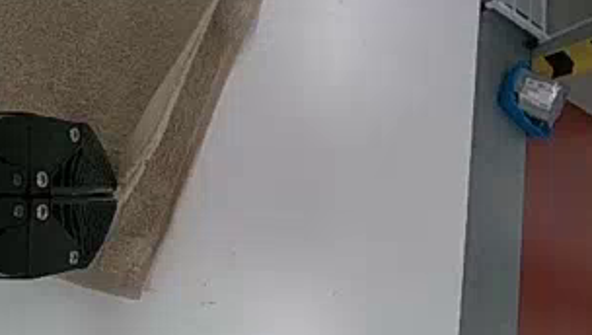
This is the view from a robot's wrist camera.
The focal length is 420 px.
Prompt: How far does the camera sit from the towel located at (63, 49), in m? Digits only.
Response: 0.249

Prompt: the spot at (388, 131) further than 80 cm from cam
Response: No.

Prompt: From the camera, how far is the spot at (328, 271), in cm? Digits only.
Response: 34.3

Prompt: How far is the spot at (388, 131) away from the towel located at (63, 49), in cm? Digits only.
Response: 27.7

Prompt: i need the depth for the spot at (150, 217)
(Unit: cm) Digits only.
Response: 26.2

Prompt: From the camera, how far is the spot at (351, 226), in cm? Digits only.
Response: 36.4

